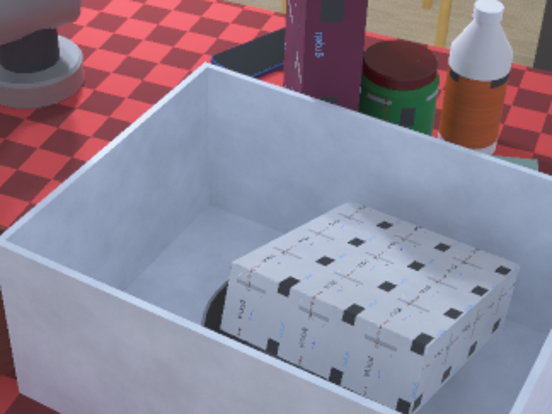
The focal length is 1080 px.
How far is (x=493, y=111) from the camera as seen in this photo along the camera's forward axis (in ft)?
3.800

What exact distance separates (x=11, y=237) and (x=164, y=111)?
0.208 metres

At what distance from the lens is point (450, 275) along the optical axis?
85.8cm

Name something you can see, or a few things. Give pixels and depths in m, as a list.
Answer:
- bottle (477, 80): 1.129 m

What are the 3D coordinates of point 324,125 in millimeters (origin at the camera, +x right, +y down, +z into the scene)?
(44, -74, 981)

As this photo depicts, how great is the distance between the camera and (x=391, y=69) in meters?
1.088

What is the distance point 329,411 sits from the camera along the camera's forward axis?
2.377 feet

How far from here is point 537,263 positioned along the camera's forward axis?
0.948 metres

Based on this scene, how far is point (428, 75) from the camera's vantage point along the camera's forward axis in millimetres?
1083

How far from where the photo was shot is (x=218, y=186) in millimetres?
1097

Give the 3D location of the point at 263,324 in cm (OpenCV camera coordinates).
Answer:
(-1.0, 8.8, 80.9)

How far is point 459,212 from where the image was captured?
959 millimetres
